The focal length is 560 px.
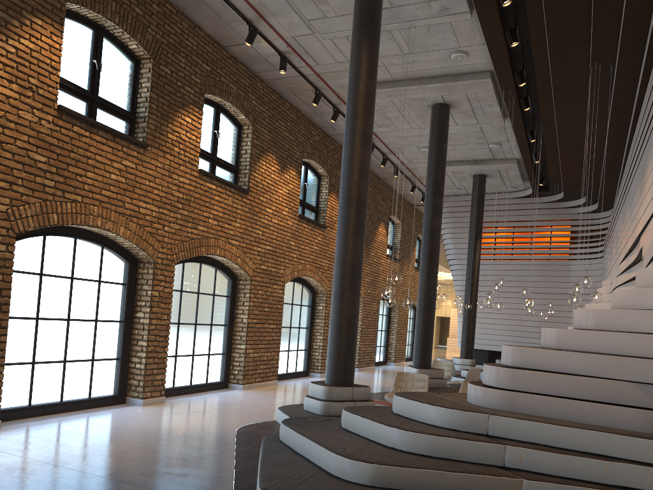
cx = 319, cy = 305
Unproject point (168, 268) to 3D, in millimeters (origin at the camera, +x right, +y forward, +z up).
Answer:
(-2398, 8874, 593)

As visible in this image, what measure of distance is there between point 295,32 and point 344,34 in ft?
2.89

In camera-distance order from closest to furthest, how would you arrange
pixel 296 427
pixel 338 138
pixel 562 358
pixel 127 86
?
pixel 562 358 → pixel 296 427 → pixel 127 86 → pixel 338 138

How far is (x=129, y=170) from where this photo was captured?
7.99 m

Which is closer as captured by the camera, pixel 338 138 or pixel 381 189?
pixel 338 138

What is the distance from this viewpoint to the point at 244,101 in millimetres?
10565

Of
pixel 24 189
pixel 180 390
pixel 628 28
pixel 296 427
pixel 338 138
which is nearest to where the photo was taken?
pixel 296 427

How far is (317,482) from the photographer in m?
4.03

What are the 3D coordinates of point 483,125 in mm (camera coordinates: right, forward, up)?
(3557, 12261, 3934)

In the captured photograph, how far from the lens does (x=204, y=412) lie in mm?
8411

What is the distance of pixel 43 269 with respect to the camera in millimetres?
7238

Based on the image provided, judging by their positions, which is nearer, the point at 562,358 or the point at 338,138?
the point at 562,358

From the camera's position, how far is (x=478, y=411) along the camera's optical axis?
443 cm

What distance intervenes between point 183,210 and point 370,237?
9.19 meters

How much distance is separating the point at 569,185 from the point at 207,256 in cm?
1076

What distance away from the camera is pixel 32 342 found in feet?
23.5

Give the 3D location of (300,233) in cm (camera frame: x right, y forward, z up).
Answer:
(-45, 1309, 169)

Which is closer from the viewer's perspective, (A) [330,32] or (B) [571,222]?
(A) [330,32]

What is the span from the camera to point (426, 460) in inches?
165

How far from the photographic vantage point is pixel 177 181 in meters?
8.95

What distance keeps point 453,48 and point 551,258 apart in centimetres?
1026

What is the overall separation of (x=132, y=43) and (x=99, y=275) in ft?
11.0

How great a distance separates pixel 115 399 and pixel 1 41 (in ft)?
16.1
